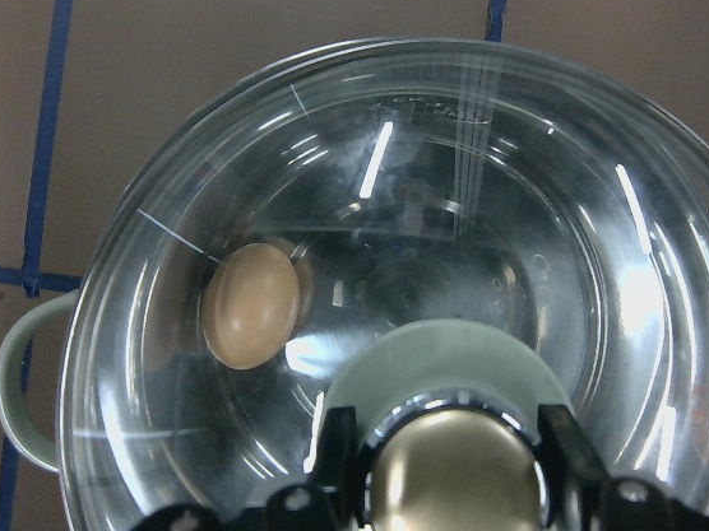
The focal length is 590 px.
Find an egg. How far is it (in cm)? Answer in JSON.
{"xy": [250, 302], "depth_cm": 26.5}
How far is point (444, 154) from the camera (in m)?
0.265
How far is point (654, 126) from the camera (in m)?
0.209
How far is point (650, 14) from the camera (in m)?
0.344
